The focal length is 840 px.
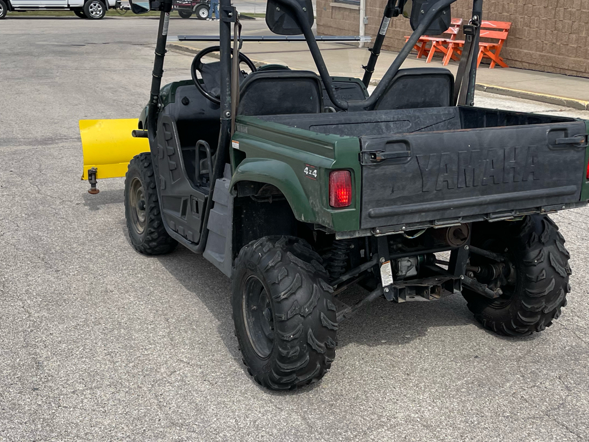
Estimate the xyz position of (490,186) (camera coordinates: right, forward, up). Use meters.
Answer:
(0.91, 3.87, 0.16)

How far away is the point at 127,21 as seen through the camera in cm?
3391

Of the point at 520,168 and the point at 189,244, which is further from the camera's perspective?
the point at 189,244

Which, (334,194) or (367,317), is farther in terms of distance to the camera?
(367,317)

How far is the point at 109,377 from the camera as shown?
4327mm

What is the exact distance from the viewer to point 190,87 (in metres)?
5.73

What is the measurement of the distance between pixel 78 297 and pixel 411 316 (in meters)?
2.10

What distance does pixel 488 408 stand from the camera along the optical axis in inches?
155

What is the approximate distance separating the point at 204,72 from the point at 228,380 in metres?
2.28

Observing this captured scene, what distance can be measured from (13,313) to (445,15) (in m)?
3.19

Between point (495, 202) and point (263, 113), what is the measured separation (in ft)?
4.71

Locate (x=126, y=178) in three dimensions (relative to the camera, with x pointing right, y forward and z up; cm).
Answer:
(-125, 642, 32)

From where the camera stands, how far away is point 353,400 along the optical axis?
13.3ft

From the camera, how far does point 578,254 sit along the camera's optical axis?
612cm

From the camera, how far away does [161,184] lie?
580cm

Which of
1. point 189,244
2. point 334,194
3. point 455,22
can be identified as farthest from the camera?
point 455,22

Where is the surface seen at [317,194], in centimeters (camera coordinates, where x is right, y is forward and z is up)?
(10, 367, 12)

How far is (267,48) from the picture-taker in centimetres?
1921

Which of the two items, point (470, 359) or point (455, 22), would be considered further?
point (455, 22)

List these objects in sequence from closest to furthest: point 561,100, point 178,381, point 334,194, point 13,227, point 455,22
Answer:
1. point 334,194
2. point 178,381
3. point 13,227
4. point 561,100
5. point 455,22

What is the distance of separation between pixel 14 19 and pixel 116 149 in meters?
28.5

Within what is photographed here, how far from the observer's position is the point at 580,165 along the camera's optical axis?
408cm

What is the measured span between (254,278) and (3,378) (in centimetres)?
138
